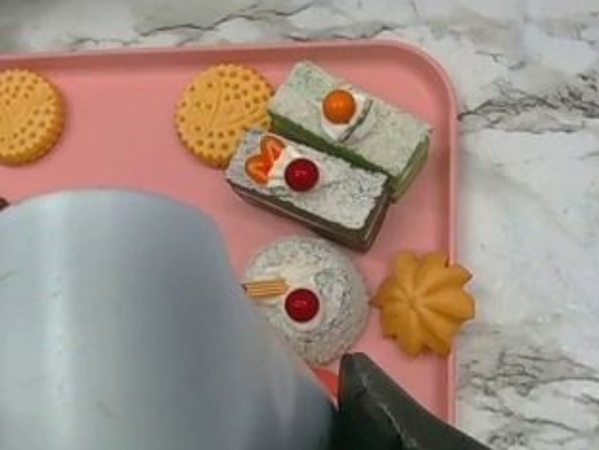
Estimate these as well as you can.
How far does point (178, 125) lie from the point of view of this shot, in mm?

Somewhere near 349 mm.

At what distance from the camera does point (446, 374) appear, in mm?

About 306 mm from the camera.

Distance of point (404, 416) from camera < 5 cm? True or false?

False.

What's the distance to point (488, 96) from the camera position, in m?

It's about 0.348 m away.

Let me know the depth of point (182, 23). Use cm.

It's 38.0 cm away.

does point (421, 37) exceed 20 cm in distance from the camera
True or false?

True.

